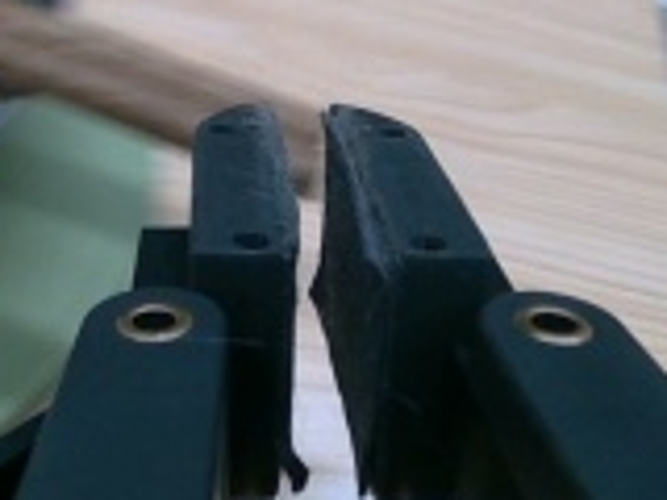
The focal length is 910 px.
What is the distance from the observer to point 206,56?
0.227 m

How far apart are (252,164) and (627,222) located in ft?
0.485

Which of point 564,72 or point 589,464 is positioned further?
point 564,72

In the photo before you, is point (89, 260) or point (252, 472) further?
point (89, 260)

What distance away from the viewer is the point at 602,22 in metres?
0.274

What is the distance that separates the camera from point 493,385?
0.241 ft

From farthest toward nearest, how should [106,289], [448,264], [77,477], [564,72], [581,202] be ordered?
[564,72] → [581,202] → [106,289] → [448,264] → [77,477]

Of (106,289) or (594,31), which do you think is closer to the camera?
(106,289)

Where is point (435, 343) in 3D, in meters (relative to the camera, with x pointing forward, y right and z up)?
(0.080, 0.008, -0.008)

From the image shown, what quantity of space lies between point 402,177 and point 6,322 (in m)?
0.097

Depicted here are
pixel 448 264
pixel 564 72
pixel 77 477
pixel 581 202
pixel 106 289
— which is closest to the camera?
pixel 77 477

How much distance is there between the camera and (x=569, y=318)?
77 millimetres

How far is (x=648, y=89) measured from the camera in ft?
0.838

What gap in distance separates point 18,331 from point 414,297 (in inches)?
4.04

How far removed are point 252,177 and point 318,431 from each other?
86mm

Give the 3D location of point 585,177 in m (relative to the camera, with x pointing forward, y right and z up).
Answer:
(0.226, 0.060, 0.018)

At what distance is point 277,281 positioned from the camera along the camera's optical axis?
7.9 centimetres

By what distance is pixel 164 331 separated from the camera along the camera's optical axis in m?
0.073

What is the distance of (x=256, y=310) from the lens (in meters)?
0.080

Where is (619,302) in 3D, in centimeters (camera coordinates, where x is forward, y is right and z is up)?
(20.2, 5.9, -1.0)

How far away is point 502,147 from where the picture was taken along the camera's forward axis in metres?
0.227

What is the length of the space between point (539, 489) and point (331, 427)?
4.08 inches
